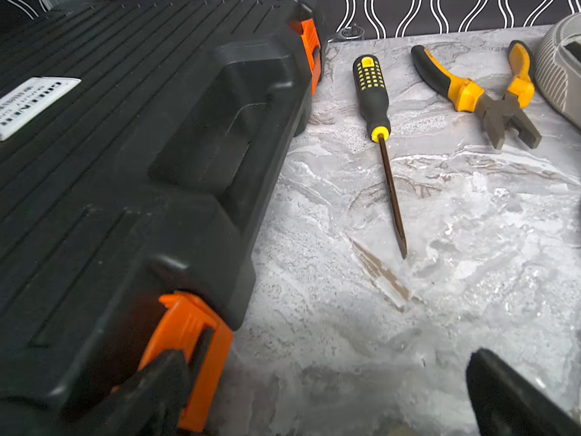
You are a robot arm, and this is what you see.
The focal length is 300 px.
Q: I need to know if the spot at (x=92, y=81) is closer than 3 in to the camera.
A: no
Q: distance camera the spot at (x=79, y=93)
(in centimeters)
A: Depth: 17.9 cm.
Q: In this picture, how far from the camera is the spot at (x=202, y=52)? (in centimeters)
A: I'd estimate 18.9 cm.
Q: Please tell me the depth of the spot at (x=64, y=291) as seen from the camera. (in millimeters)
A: Depth: 96 mm.
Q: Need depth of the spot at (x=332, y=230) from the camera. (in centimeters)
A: Around 19.1 cm.
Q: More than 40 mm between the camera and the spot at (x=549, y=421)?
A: yes
